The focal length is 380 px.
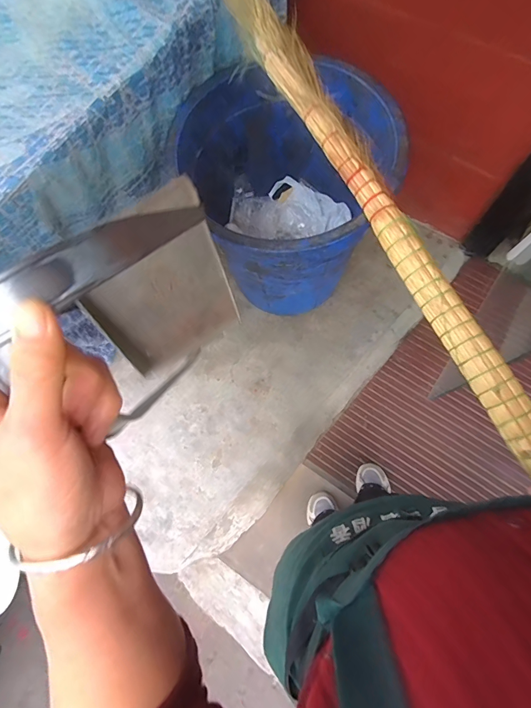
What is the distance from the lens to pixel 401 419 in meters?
1.27

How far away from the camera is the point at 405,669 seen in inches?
6.30

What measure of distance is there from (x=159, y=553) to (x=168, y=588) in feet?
0.72

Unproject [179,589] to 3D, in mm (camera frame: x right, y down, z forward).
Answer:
(-284, 774, 1261)

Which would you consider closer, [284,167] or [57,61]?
[57,61]

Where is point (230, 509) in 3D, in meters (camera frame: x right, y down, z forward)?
(-0.107, 0.479, 1.182)

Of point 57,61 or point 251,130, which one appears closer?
point 57,61

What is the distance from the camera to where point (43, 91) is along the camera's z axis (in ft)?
2.50

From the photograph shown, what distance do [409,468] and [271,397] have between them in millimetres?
495

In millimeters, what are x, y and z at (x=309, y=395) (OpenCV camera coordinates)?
(145, 136, 1262)

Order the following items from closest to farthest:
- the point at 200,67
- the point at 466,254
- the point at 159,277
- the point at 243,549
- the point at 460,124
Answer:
the point at 159,277 < the point at 200,67 < the point at 460,124 < the point at 243,549 < the point at 466,254

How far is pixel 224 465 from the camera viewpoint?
120.1 cm

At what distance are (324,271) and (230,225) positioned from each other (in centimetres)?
36.2

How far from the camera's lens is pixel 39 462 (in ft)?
0.50

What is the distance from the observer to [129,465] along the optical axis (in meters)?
1.20

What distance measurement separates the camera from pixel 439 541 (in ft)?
0.68

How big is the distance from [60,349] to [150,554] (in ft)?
3.72

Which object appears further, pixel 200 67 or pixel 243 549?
pixel 243 549

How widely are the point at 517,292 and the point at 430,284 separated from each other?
1.12 meters

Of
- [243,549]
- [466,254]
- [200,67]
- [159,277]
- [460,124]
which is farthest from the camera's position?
[466,254]

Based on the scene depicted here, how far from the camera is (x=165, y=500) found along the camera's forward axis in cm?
118.0

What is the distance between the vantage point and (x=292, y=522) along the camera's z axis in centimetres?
120.8

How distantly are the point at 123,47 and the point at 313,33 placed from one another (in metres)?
0.71
